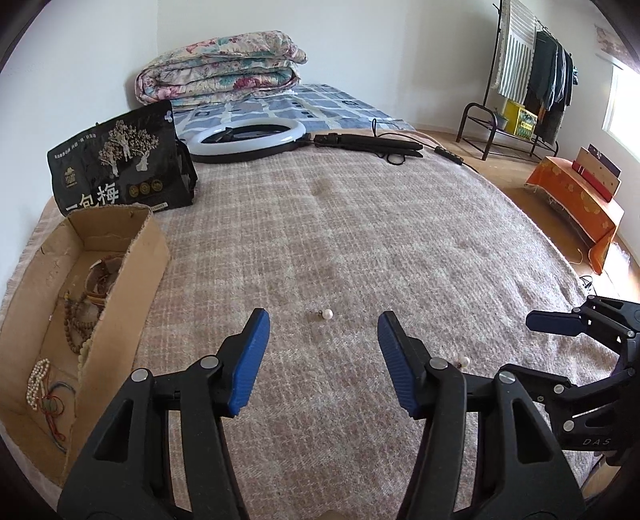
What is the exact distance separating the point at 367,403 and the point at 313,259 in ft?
0.458

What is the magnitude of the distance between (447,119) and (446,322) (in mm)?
2166

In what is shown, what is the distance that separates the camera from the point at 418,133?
568 millimetres

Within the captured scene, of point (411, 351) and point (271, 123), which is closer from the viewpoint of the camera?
point (411, 351)

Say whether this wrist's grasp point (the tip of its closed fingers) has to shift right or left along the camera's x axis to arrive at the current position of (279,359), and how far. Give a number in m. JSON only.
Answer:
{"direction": "left", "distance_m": 0.030}

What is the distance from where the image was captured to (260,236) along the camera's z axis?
0.838ft

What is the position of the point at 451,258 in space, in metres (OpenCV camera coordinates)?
(0.144, 0.007, 0.246)

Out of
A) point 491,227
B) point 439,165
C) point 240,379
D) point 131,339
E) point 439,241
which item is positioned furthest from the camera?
point 439,165

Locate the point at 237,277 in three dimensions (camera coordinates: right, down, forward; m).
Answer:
(-0.077, 0.023, 0.217)

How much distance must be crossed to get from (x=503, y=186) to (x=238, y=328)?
1600mm

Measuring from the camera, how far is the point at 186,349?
162mm

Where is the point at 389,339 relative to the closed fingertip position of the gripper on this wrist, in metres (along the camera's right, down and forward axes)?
(0.030, 0.003, -0.032)

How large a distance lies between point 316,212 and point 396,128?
52.0 cm

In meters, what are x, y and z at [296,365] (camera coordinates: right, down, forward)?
(-0.018, 0.081, 0.163)

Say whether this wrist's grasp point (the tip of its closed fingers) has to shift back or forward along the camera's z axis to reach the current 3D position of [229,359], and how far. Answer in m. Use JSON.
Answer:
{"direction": "back", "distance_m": 0.054}

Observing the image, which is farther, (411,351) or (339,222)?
(339,222)

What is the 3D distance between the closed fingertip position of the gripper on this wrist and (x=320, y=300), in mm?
74

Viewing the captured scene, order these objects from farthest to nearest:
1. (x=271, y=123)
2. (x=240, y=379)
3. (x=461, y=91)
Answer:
(x=461, y=91), (x=271, y=123), (x=240, y=379)

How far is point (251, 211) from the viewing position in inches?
11.30

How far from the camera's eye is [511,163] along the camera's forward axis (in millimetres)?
1523

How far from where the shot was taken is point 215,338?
172mm

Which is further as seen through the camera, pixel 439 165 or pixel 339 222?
pixel 439 165

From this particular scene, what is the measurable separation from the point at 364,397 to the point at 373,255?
13.9 centimetres

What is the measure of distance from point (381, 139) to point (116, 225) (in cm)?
45.0

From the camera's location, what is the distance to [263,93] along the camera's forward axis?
88.9 cm

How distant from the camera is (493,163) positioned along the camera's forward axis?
56.39 inches

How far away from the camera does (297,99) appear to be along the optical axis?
84.9 cm
